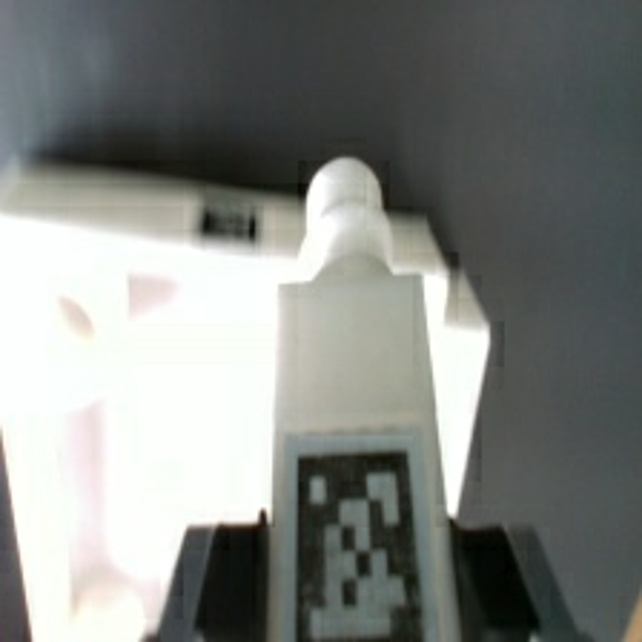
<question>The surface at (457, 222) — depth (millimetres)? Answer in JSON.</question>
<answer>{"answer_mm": 193}</answer>
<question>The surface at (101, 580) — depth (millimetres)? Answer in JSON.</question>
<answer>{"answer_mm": 229}</answer>
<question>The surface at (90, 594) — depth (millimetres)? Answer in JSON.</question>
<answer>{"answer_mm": 231}</answer>
